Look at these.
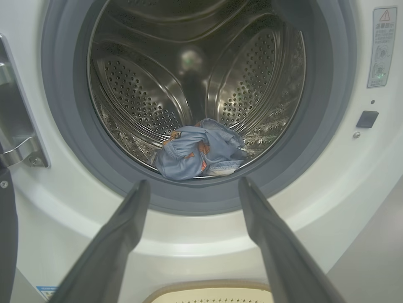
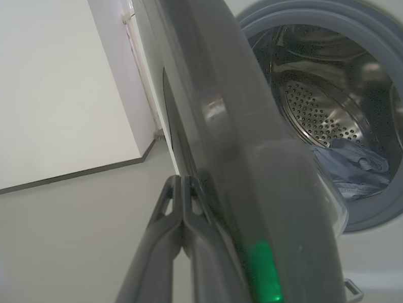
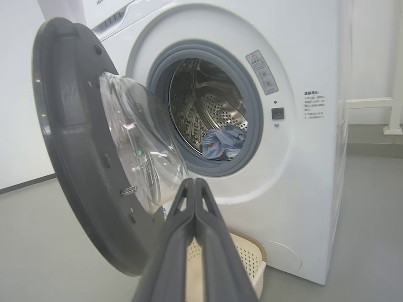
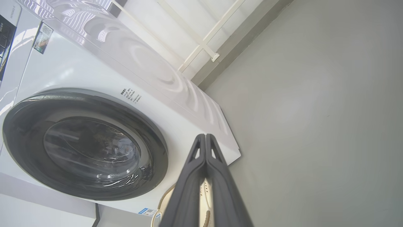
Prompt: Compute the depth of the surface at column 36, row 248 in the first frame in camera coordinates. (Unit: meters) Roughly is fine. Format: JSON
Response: {"value_m": 0.30}

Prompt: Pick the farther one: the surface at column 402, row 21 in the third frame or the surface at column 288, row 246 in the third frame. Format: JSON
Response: {"value": "surface at column 402, row 21 in the third frame"}

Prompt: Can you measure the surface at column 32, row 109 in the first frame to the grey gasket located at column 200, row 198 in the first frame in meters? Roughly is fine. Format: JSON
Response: {"value_m": 0.24}

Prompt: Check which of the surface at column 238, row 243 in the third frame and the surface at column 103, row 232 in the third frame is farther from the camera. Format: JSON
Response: {"value": "surface at column 238, row 243 in the third frame"}

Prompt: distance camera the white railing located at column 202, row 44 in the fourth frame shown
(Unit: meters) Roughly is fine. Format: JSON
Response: {"value_m": 1.25}

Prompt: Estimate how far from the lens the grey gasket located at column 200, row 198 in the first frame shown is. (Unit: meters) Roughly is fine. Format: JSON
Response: {"value_m": 0.32}

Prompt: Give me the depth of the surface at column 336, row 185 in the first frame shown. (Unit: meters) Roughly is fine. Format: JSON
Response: {"value_m": 0.30}

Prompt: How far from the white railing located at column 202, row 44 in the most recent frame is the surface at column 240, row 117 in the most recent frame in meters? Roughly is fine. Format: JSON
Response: {"value_m": 0.79}

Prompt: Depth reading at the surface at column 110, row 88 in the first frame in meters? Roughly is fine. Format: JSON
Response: {"value_m": 0.55}

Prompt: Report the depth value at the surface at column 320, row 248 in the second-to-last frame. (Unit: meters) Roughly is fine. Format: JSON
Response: {"value_m": 0.46}

